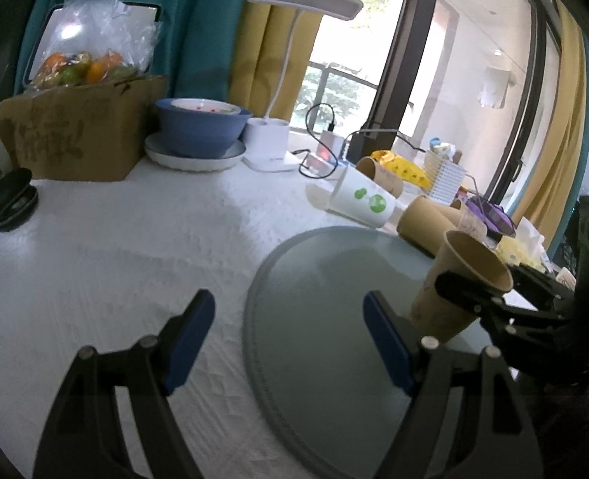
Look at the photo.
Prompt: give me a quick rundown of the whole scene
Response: A white table by a large window holds a grey round mat or tray, with dark gripper fingers in the foreground and another black gripper at the right by a tan cup-like object. Toward the back there's a brown box with a bag of fruit on top, a blue bowl on a plate, a white lamp and assorted clutter. Yellow and teal curtains hang around the window.

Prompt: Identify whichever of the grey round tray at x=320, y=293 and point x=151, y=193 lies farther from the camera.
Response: point x=151, y=193

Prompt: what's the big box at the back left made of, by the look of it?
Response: It looks like brown cardboard.

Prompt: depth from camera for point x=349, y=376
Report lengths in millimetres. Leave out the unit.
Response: 143

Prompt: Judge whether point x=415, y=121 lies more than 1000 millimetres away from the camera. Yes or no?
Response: Yes

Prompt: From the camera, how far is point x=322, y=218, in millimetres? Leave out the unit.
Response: 316

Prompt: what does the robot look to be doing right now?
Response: handling a tan cup-like object

